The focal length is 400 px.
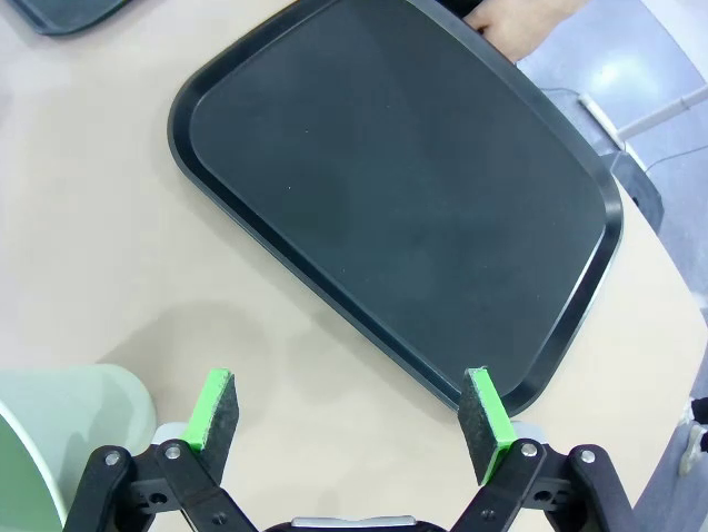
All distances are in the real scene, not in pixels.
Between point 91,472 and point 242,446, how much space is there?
0.181 metres

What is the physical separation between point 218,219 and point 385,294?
0.398 ft

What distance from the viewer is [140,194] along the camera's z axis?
0.802ft

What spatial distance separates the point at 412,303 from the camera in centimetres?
27.1

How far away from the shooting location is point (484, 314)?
0.282 m

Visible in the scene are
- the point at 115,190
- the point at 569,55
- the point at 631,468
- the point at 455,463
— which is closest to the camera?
the point at 115,190

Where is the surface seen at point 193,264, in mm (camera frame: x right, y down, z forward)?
(-104, -1, 247)

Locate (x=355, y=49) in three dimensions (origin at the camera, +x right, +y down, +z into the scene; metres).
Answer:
(0.001, -0.172, 0.288)

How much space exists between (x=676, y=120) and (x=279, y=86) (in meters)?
2.439

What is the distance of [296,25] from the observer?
28.0 cm

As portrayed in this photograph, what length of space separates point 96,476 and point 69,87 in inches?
11.94

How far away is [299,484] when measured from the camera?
243 millimetres

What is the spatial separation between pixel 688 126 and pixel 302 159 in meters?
2.584

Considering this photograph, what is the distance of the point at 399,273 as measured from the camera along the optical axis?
0.891 feet

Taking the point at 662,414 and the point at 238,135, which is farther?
the point at 662,414

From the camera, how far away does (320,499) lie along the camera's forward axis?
244mm

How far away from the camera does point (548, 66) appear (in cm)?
140.8

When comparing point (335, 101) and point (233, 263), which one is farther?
point (335, 101)

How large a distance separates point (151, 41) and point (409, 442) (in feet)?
1.193

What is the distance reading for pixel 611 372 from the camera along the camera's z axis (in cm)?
31.1

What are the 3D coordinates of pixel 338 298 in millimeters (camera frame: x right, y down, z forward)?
(-10, 21, 257)

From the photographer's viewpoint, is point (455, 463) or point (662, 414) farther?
point (662, 414)

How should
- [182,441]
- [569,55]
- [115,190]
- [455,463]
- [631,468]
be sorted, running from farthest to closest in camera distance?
[569,55], [631,468], [455,463], [115,190], [182,441]
